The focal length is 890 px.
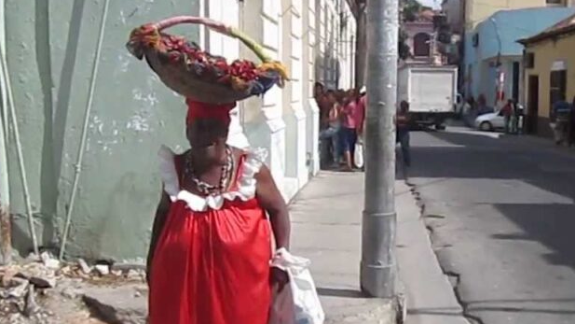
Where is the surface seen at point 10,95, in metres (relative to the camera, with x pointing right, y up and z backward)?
(-1.94, 0.46, -6.42)

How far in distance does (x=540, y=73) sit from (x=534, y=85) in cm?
136

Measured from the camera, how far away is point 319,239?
8.79 meters

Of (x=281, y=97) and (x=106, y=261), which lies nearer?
(x=106, y=261)

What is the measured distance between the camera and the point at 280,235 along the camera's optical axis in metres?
3.87

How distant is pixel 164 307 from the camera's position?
11.9 ft

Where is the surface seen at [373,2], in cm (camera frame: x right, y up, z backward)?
(59, 110, -613)

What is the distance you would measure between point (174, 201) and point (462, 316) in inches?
137

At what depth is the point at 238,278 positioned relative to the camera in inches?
143

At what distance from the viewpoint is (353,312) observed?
567 cm

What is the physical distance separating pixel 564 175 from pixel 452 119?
28780 mm

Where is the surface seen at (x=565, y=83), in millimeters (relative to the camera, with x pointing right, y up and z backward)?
(10589, 3001, -33217)

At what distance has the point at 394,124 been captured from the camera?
626 centimetres

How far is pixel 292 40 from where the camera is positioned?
12.6 metres

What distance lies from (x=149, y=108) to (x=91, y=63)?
0.51 meters

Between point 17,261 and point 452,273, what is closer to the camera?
point 17,261

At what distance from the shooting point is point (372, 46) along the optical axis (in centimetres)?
615

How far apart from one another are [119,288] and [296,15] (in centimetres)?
796

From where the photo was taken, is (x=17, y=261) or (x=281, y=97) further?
(x=281, y=97)

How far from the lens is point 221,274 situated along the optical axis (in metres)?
3.61

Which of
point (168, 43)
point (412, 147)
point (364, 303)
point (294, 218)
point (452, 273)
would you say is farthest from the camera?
point (412, 147)

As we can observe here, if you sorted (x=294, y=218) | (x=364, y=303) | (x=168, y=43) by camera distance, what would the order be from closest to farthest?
(x=168, y=43) < (x=364, y=303) < (x=294, y=218)

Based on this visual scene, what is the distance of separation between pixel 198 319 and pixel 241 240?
365 millimetres
